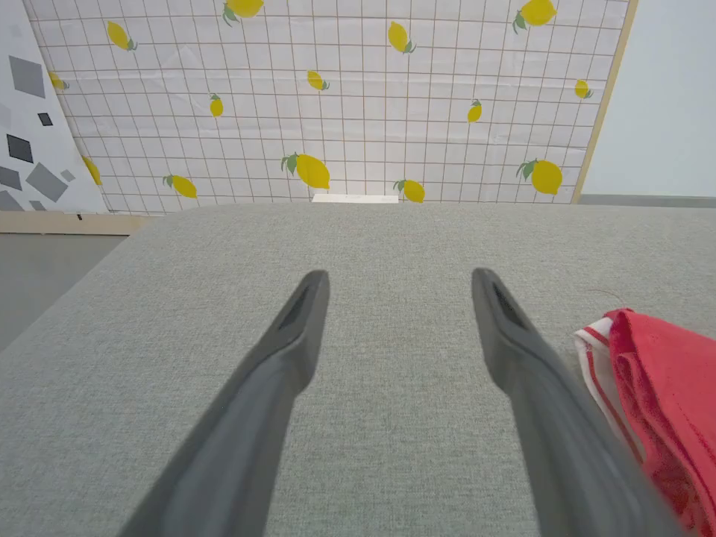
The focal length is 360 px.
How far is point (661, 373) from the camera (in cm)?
17.0
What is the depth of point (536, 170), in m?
0.912
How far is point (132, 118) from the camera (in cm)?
84.0
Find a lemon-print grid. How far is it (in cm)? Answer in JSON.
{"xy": [381, 125], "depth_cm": 85.4}
